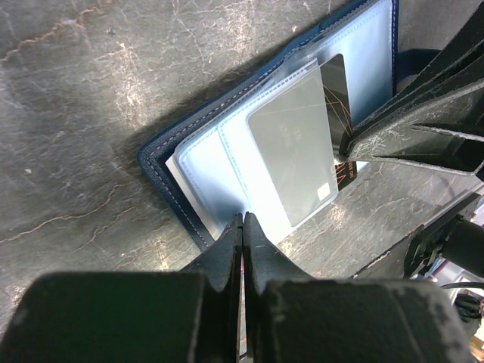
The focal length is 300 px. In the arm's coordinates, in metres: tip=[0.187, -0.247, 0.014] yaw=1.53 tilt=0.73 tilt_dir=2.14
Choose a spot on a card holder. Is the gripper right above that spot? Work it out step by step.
Card holder: at (360, 32)
Spot straight below the gripper: (233, 214)
Offset right in the picture: about 0.071 m
Offset up in the picture: about 0.085 m
Picture right, in the arm's axes = (cos(yaw), sin(yaw)) = (cos(1.53), sin(1.53)) = (0.041, 0.999)
Picture up, in the arm's axes = (-sin(yaw), cos(yaw)) = (-0.999, 0.041)
Move = offset right * picture right + offset up * picture up = 0.071 * (0.041, 0.999) + 0.085 * (-0.999, 0.041) = (-0.082, 0.074) m
Target = tip + move = (0.187, -0.247) + (-0.082, 0.074) = (0.105, -0.173) m
Length of the move = sqrt((-0.082)^2 + 0.074^2) = 0.110 m
Lined up (within 0.02 m)? 0.110 >= 0.02, so no
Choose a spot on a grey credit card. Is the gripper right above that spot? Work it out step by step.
Grey credit card: at (290, 128)
Spot straight below the gripper: (233, 214)
Offset right in the picture: about 0.023 m
Offset up in the picture: about 0.045 m
Picture right, in the arm's axes = (cos(yaw), sin(yaw)) = (cos(1.53), sin(1.53)) = (0.041, 0.999)
Picture up, in the arm's axes = (-sin(yaw), cos(yaw)) = (-0.999, 0.041)
Move = offset right * picture right + offset up * picture up = 0.023 * (0.041, 0.999) + 0.045 * (-0.999, 0.041) = (-0.044, 0.025) m
Target = tip + move = (0.187, -0.247) + (-0.044, 0.025) = (0.143, -0.222) m
Length of the move = sqrt((-0.044)^2 + 0.025^2) = 0.051 m
Lined up (within 0.02 m)? 0.051 >= 0.02, so no
